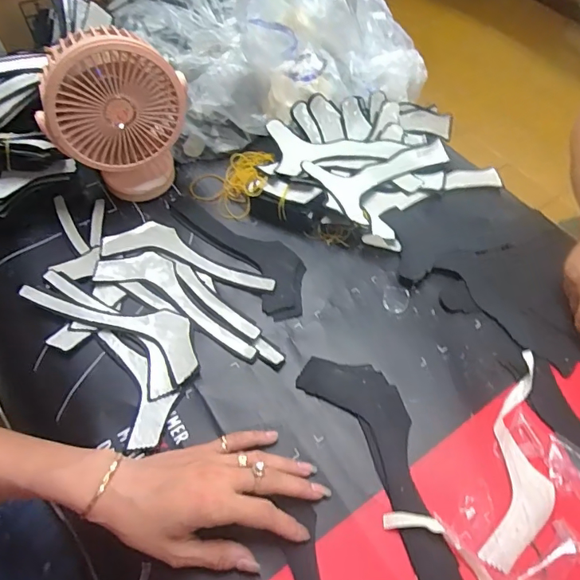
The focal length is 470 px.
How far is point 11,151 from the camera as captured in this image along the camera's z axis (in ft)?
1.539

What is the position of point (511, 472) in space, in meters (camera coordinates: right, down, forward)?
(0.174, 0.144, 0.370)

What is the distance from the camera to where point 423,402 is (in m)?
0.407

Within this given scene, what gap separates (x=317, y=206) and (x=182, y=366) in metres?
0.213

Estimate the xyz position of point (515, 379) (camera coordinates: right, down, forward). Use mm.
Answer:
(201, 80, 420)

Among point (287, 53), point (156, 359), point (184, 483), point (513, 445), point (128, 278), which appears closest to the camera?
point (184, 483)

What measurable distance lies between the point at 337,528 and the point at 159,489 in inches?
5.39

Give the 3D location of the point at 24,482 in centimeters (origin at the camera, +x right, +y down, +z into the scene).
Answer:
(-19.2, 13.9, 34.0)

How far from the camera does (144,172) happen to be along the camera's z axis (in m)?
0.512

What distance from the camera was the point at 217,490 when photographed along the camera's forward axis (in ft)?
1.083

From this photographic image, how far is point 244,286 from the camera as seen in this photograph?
46.9 cm

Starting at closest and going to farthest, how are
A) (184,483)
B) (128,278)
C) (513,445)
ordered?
1. (184,483)
2. (513,445)
3. (128,278)

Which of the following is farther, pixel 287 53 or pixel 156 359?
pixel 287 53

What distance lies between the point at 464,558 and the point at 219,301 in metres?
0.294

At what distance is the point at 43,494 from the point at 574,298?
465mm

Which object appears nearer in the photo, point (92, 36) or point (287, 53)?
point (92, 36)

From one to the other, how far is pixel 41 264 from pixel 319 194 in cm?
29.2

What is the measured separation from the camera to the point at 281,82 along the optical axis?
54.6 cm

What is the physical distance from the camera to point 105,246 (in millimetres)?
484

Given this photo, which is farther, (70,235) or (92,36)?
(70,235)

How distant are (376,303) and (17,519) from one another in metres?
0.422

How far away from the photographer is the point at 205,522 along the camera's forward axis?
1.056 feet

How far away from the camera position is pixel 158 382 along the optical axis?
0.417m
